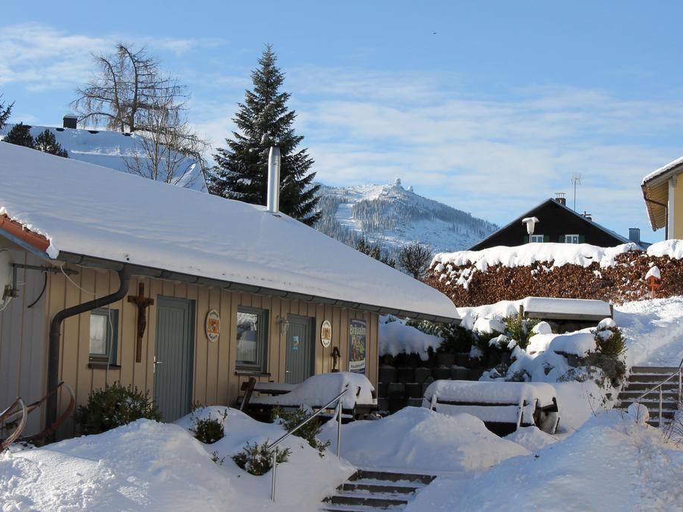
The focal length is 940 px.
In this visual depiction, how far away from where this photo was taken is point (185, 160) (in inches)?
1508

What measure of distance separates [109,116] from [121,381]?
103 ft

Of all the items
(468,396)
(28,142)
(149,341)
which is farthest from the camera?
(28,142)

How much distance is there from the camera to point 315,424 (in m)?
11.8

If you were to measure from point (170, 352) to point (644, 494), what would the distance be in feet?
22.3

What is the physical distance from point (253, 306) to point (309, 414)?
7.50 feet

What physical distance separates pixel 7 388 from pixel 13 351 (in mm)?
430

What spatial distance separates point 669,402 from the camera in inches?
681

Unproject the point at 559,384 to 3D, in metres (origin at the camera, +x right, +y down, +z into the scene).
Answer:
(3.84, 2.26, 16.52)

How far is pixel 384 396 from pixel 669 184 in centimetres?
1660

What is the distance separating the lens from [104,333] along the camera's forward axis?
11400mm

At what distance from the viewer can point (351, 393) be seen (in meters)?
13.3

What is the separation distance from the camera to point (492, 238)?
1863 inches

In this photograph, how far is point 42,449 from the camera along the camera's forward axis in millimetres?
8776

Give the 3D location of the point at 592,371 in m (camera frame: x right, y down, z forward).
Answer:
(4.63, 2.13, 17.29)

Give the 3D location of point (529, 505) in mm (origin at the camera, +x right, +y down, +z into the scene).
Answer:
(1578, 2094, 7866)

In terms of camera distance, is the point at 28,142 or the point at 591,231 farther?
the point at 591,231

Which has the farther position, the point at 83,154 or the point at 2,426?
the point at 83,154

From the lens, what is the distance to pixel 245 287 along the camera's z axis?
12.1 metres

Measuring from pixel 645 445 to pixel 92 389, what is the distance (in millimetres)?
6181

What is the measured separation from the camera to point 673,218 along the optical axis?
31460mm

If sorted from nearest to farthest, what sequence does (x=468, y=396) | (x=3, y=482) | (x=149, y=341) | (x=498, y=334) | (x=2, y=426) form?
(x=3, y=482) < (x=2, y=426) < (x=149, y=341) < (x=468, y=396) < (x=498, y=334)

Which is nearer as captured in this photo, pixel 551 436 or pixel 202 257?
pixel 202 257
